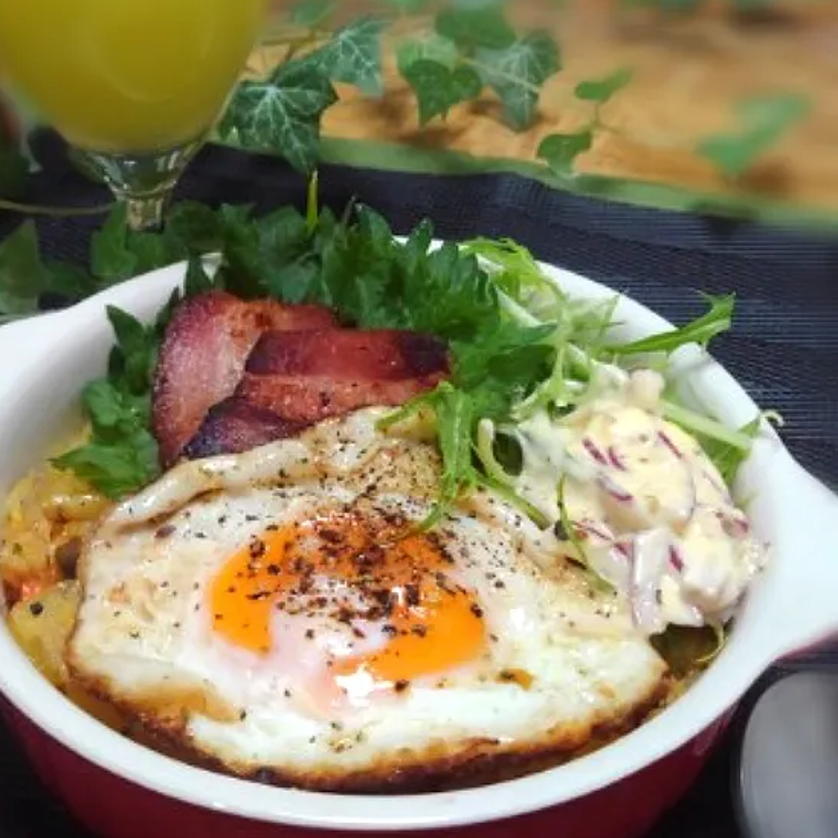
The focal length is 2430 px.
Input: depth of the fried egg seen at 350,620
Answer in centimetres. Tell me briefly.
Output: It's about 37.7 cm away.
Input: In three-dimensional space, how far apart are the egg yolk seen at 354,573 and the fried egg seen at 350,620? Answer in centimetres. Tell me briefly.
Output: Around 1.0 cm, point to point.
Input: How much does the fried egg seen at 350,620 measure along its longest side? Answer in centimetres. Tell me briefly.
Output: around 9.2 cm
